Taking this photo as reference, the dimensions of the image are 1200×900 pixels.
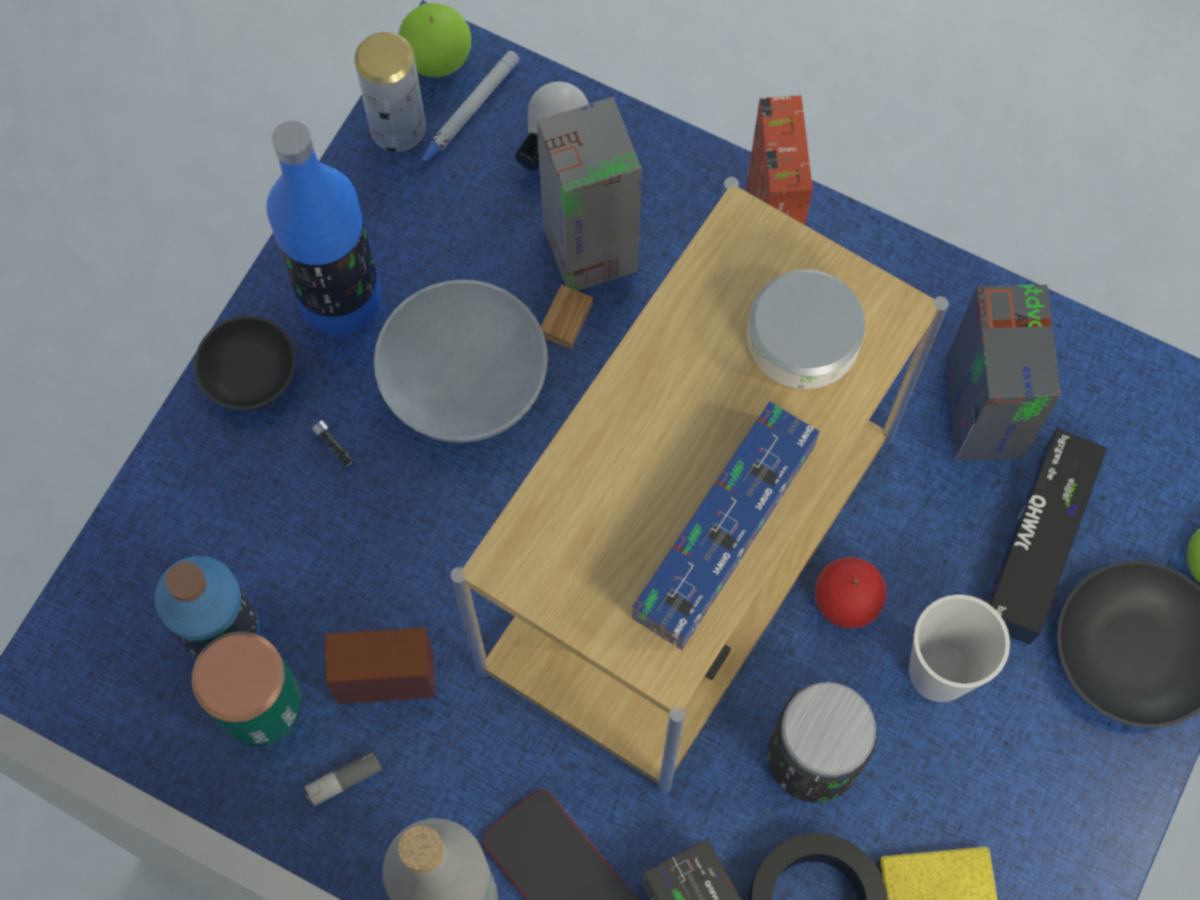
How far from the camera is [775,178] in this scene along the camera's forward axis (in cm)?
163.6

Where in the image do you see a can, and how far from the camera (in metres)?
[390, 91], 1.735 metres

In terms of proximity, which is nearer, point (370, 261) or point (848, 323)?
point (848, 323)

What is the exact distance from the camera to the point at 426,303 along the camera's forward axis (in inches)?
68.99

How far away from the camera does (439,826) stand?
1.427 metres

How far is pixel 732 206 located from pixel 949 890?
585mm

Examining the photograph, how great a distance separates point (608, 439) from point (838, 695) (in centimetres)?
29.7

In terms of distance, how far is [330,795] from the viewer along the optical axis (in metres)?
1.627

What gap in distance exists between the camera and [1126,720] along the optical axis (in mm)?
1633

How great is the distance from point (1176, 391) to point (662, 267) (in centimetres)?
48.1

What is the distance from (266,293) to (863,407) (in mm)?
628

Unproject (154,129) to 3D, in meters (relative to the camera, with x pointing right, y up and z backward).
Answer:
(-0.627, 0.451, -2.734)

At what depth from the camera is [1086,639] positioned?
5.510 feet

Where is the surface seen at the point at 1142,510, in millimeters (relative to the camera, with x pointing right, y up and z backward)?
(481, -54, -1725)

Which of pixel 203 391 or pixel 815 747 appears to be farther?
pixel 203 391

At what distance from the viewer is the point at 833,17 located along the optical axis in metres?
2.795

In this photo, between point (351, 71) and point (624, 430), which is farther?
point (351, 71)

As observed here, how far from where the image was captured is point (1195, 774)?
2.428 meters
